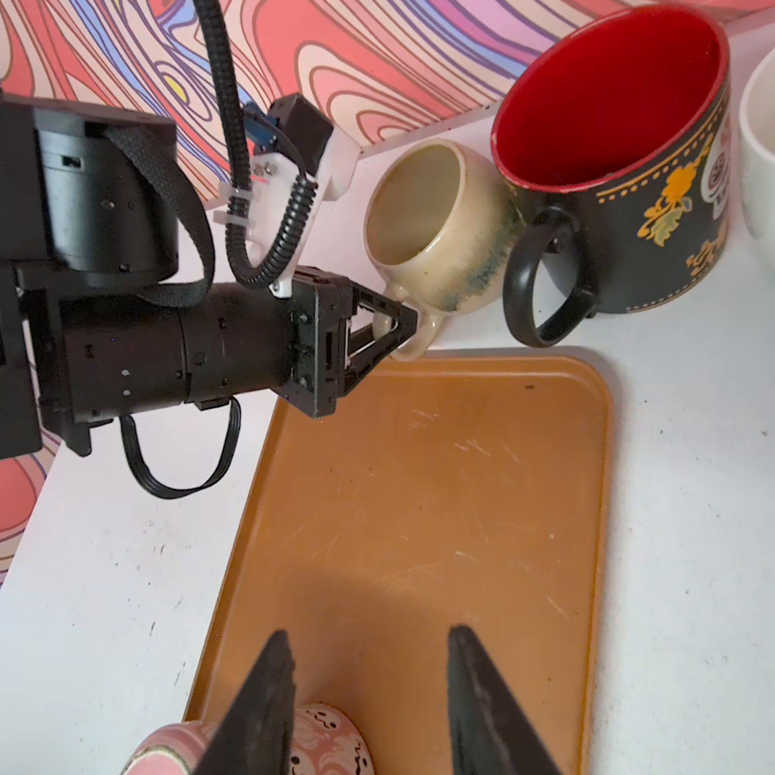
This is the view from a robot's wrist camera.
To get to the black mug at pixel (641, 192), must the brown tray at pixel (417, 507) move right or left in the picture? Answer: right
To drag the brown tray at pixel (417, 507) across to the black mug at pixel (641, 192), does it go up or down in the image? Answer: up
Which way does the black mug at pixel (641, 192) need to move relative to the camera to reach the brown tray at pixel (417, 507), farther or closer? Answer: farther
